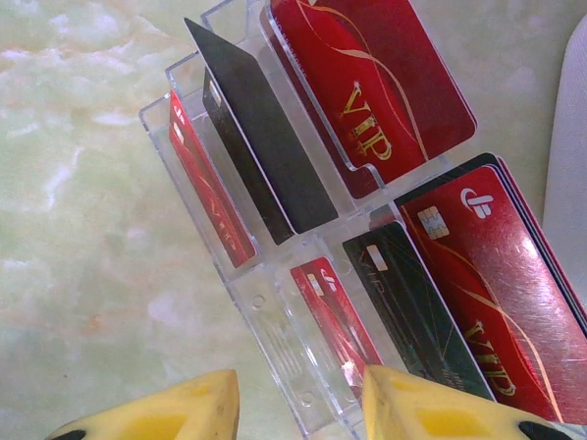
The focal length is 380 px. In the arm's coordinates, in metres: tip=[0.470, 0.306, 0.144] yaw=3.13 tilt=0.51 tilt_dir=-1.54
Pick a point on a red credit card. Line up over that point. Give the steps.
Red credit card: pixel (197, 164)
Spot straight below the gripper: (305, 316)
Error right in the picture ≈ -0.051 m
Error up in the picture ≈ 0.080 m
Picture right, in the arm's axes = (cos(yaw), sin(yaw)) = (cos(3.13), sin(3.13)) = (-1.000, 0.012)
Picture up, in the arm's axes = (-sin(yaw), cos(yaw)) = (-0.012, -1.000)
Move = error right × picture right + error up × picture up = -0.051 × (-1.000, 0.012) + 0.080 × (-0.012, -1.000) = (0.050, -0.081) m
Target = tip + move = (0.470, 0.306) + (0.050, -0.081) = (0.520, 0.225) m
Length of the move = √(0.050² + (-0.081)²) = 0.095 m
Lined up already (within 0.02 m)? 0.095 ≥ 0.02, so no
